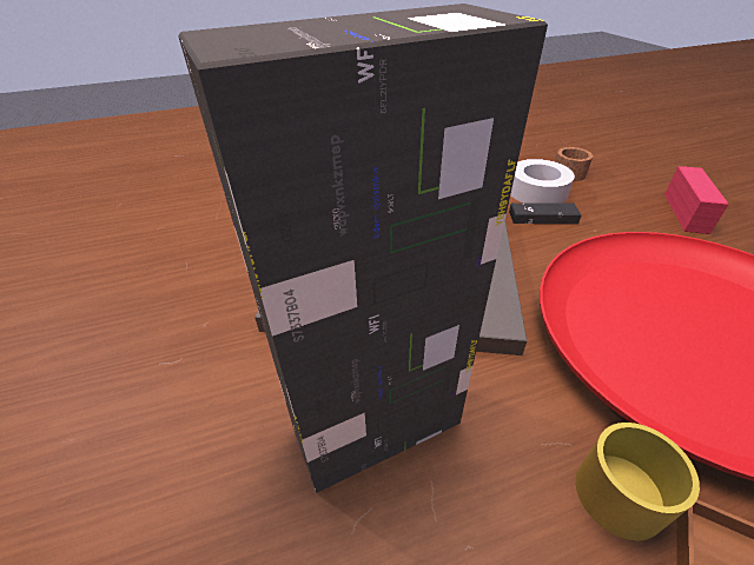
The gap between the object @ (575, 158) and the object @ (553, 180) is 1.0 cm.
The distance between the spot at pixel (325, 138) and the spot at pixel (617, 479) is 18.7 cm.
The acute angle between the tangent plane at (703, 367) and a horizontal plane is 0°.
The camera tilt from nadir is 49°.
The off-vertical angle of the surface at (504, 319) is 90°.
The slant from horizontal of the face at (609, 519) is 90°.
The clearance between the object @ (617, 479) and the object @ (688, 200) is 22.2 cm.
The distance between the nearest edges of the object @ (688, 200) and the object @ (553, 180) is 8.2 cm.
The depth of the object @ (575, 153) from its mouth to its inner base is 1.8 cm.
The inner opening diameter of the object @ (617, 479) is 3.1 cm.
